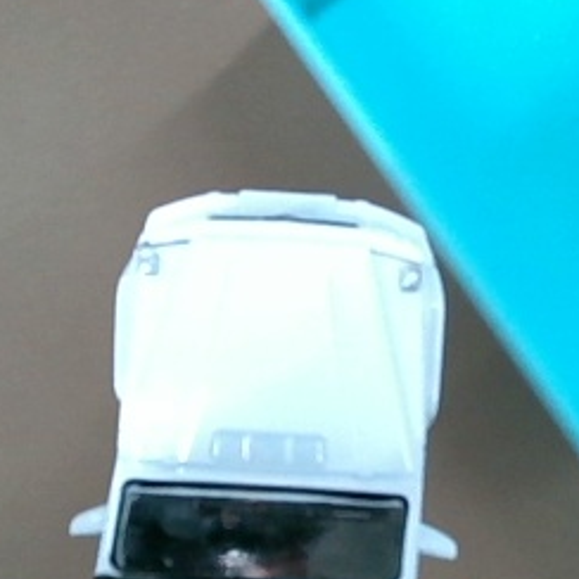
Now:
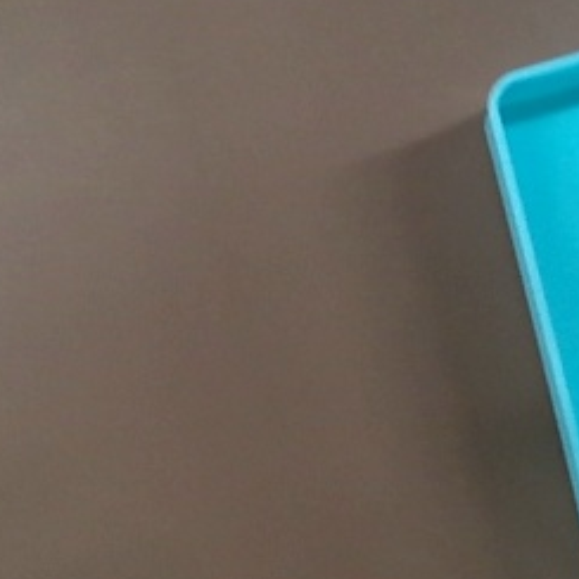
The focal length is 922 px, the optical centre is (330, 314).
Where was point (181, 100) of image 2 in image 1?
out of view
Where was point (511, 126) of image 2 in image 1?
[349, 0]
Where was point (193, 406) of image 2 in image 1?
[82, 534]
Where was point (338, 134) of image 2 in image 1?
[116, 103]
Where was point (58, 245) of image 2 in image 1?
out of view
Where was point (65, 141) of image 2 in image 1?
out of view
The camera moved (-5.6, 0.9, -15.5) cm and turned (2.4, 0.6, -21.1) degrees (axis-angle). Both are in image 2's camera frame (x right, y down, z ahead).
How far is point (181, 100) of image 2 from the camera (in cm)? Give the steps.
Match in image 1: out of view, so can't triangulate
Depth: about 49.8 cm
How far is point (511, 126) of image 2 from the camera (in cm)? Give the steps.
Match in image 1: (349, 0)
Lens distortion: small
Corrected for the turn = (349, 0) rotated by (-2.4, -0.6, 21.1) degrees = (443, 68)
Disparity in x = 443 - 511 = -68 px
Pixels from centre = 443 - 330 = 113 px
Depth = (focal length * move right - pixels from centre * move ahead) / disparity = (922 * (-5.6) - 113 * (-15.5)) / (-68) = (-5163.2 - (-1751.5)) / (-68) = -3411.7 / (-68) = 50.2 cm
